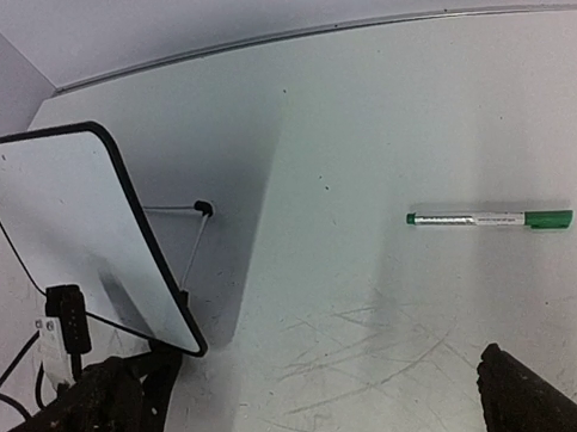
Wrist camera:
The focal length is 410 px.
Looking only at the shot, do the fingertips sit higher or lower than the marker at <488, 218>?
lower
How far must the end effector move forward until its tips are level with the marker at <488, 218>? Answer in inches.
8.0 in
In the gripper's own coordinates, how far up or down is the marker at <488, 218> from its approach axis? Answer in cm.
down by 8.1 cm
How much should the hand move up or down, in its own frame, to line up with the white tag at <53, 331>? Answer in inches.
down by 4.9 in
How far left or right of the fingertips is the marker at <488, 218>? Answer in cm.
right by 14.7 cm
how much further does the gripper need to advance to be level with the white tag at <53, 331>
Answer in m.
0.113 m
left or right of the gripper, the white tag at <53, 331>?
left
